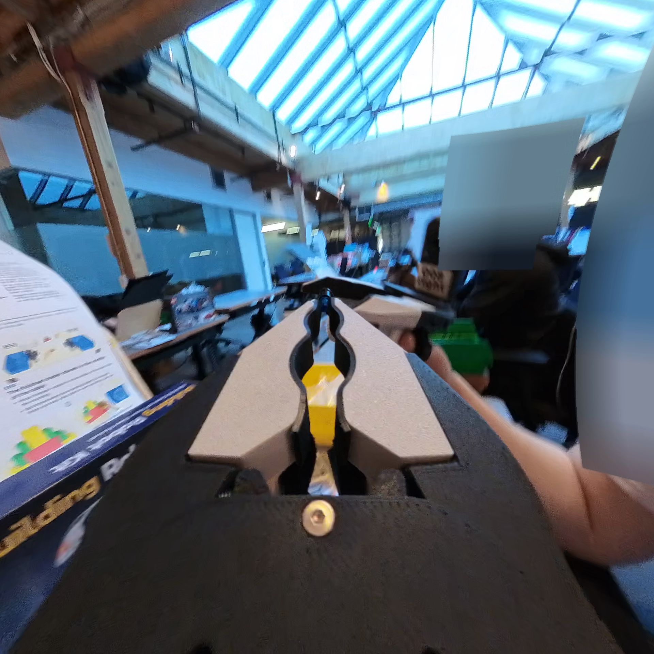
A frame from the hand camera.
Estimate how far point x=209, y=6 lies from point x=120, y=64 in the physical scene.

That's roughly 1.04 m.

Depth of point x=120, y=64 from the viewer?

Estimated at 2.36 m.

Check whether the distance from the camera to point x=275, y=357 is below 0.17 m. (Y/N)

Y

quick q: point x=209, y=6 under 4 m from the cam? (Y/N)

Y

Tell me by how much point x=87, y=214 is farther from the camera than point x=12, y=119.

by 0.77 m

